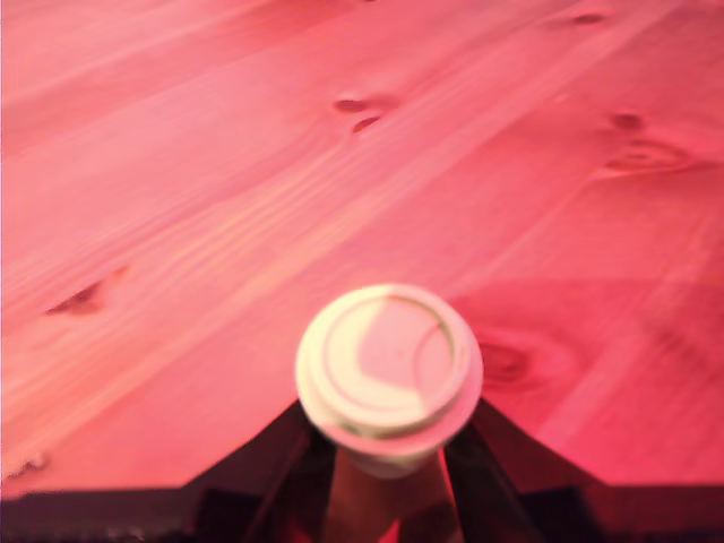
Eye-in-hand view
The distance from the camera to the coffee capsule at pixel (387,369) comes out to 9.0 cm.
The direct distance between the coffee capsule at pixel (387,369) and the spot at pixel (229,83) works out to 21.3 cm.
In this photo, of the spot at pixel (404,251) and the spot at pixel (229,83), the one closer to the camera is the spot at pixel (404,251).
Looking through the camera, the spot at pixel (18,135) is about 22.9 cm away.
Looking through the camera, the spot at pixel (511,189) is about 20.4 cm away.
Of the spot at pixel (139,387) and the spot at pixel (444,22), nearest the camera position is the spot at pixel (139,387).
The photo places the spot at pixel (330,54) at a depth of 27.3 cm.
